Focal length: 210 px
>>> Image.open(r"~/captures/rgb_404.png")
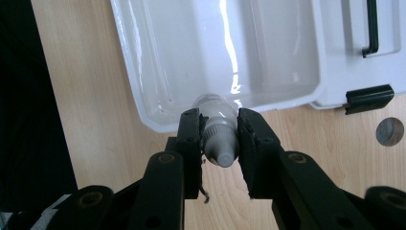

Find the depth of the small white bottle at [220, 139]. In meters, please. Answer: 0.09 metres.
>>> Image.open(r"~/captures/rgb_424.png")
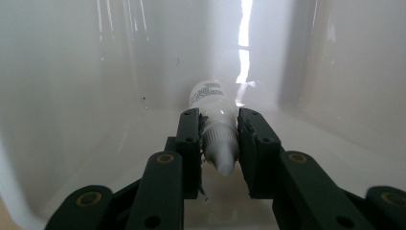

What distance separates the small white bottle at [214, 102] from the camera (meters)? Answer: 0.13 metres.
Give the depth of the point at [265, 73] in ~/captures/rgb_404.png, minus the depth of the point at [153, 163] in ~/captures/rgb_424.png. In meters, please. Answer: 0.24 metres.
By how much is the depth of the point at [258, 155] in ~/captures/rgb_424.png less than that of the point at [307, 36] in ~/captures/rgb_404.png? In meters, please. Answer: 0.13 metres.
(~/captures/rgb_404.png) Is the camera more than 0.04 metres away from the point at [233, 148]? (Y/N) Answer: Y.
